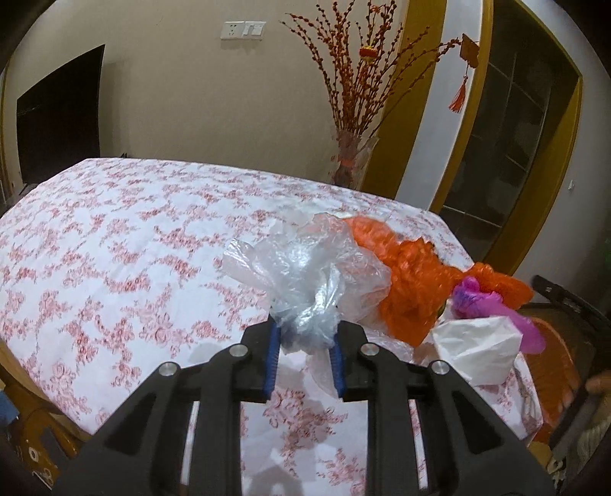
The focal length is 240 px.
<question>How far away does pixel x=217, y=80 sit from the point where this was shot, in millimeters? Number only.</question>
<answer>709</answer>
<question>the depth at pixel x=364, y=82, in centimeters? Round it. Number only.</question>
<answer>43</answer>
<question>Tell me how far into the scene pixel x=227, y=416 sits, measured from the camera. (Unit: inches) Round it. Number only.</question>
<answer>2</answer>
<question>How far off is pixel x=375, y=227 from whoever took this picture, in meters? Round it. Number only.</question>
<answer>0.22</answer>
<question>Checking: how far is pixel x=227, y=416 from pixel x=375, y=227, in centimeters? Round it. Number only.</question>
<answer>20</answer>
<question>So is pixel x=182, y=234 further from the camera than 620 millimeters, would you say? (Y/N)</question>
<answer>N</answer>
